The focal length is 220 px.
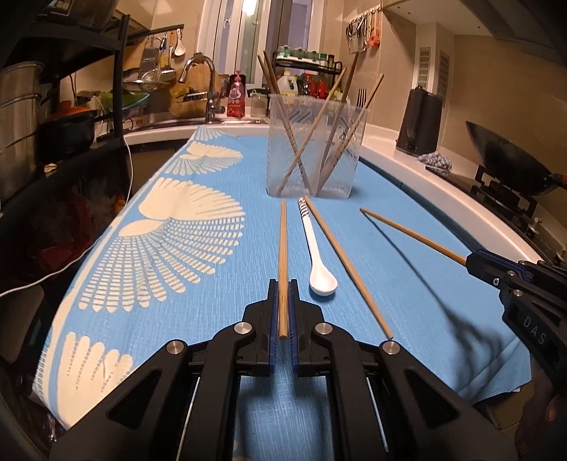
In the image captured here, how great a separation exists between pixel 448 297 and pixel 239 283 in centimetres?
21.4

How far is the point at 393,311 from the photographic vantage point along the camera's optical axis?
161mm

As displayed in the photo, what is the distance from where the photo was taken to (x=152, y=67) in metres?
0.829

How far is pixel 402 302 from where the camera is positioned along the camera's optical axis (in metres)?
0.170

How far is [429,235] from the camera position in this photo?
277 millimetres

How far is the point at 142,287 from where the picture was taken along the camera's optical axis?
152 millimetres

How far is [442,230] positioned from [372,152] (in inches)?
12.92

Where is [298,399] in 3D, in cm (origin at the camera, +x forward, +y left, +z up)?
(9.9, -0.8, -9.8)

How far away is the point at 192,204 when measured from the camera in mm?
286

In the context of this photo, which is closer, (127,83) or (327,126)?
(327,126)

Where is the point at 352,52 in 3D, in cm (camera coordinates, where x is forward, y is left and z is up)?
(86.2, -37.6, 98.5)

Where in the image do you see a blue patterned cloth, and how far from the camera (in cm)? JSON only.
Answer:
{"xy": [425, 269], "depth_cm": 21.2}

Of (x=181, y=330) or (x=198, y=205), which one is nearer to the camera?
(x=181, y=330)

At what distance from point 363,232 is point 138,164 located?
811 mm

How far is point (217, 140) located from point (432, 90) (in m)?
0.943

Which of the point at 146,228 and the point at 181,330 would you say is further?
the point at 146,228

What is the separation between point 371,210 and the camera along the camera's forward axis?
32.4cm

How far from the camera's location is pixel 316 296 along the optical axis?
0.571 feet
